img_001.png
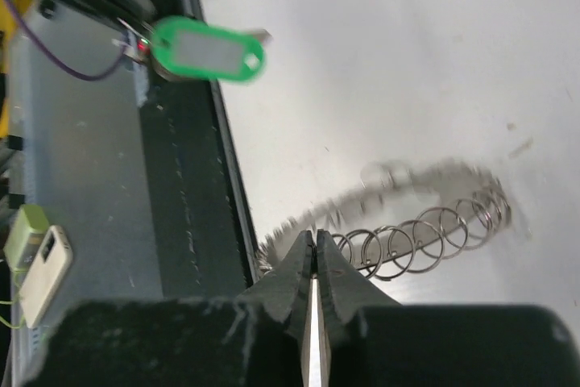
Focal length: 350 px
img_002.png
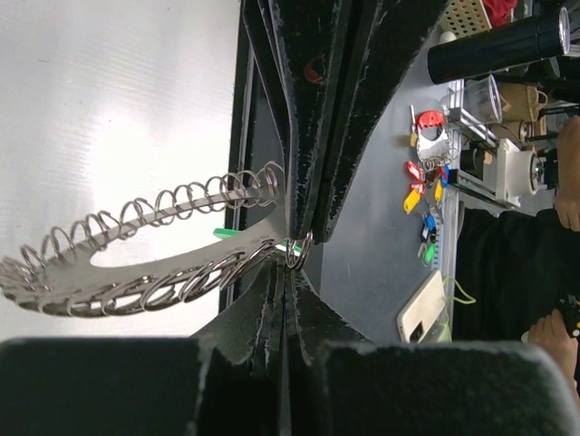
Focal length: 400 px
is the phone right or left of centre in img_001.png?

left

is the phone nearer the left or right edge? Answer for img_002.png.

right

